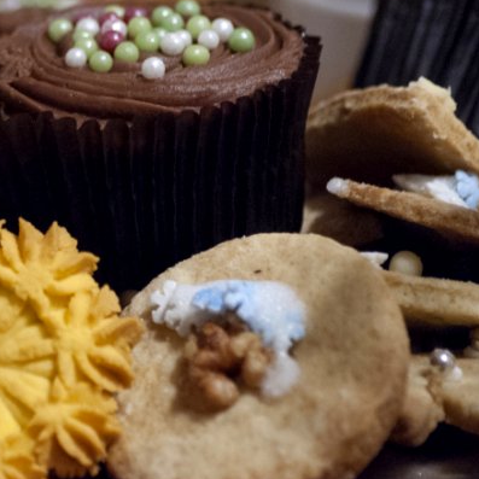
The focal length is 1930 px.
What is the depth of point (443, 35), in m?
0.401
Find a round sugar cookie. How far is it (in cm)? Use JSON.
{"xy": [257, 420], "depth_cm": 30.9}
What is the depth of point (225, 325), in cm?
31.9
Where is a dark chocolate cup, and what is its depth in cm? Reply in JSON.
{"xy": [140, 170], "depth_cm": 35.6}
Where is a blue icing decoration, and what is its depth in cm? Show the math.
Position in the image: (255, 309)
Opposite edges: (200, 287), (305, 331)
Size in the image = sqrt((305 - 200)^2 + (331 - 287)^2) = 114 px
Physical size ≈ 1.9 cm
Distance = focal length * physical size / size in the image = 1930 * 1.9 / 114 = 32.2 cm
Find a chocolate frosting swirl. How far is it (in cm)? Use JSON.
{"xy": [124, 85], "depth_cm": 35.5}
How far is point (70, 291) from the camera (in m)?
0.324
